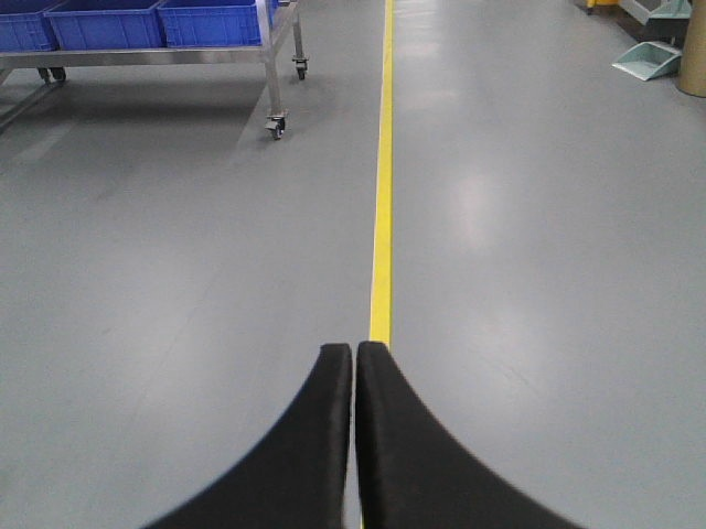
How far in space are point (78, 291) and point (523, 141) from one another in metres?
1.816

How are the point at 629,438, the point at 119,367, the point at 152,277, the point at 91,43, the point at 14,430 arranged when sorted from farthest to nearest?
the point at 91,43 > the point at 152,277 > the point at 119,367 > the point at 14,430 > the point at 629,438

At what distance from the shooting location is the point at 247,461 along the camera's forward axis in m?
0.072

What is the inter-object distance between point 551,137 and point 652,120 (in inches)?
19.78

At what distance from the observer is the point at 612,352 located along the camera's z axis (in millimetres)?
1417

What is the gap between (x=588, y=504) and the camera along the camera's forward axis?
1108 millimetres

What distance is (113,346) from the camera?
1.504 meters

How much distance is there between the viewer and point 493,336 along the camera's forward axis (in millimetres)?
1475

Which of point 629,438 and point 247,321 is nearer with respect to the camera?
point 629,438

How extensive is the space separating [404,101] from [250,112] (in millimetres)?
771

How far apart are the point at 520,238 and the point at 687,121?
125.2 cm

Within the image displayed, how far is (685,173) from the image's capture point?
6.876 feet

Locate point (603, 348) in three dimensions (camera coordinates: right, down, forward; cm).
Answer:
(65.5, 26.5, 142.8)

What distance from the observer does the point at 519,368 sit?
1.384 metres

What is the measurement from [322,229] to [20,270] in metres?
0.994

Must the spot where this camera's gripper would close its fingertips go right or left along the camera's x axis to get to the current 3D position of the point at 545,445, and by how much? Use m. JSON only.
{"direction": "right", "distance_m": 0.427}

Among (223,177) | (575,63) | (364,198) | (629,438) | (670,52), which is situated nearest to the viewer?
(629,438)

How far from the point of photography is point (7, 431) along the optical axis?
130.3 cm

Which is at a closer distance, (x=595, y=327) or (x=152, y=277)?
(x=595, y=327)

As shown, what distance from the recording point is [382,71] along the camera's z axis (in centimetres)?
311.4

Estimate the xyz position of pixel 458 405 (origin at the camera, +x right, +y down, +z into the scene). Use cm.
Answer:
(25.3, 37.8, 130.6)

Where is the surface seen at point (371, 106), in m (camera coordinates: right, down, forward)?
(0.094, -0.709, 2.730)

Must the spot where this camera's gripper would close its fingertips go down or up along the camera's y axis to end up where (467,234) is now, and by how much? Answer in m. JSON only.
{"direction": "up", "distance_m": 0.075}

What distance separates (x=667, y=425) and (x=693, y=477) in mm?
126

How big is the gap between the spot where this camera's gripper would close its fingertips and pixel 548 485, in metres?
1.196

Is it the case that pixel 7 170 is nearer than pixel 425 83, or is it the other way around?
pixel 7 170

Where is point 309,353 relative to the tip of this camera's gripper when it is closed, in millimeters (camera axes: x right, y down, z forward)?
(-115, 254, 1333)
